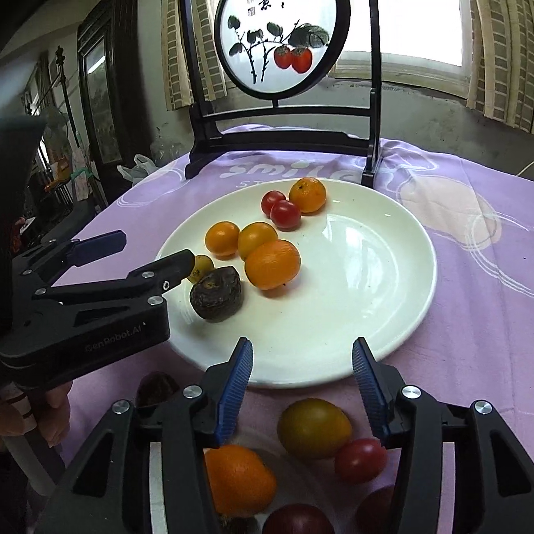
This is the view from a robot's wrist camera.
After a pan to centre the red tomato located at (360, 460) that stops halfway, on which side of centre does the red tomato located at (360, 460) remain, left or right?
Answer: right
Measuring horizontal pixel position from the image's left edge, is the red tomato located at (360, 460) nearer to that edge than the orange located at (273, 264)?
Answer: no
Suppose a laser rangefinder on the camera measures both. Which reflection returns later, the red tomato located at (360, 460) or the orange located at (273, 264)?
Answer: the orange
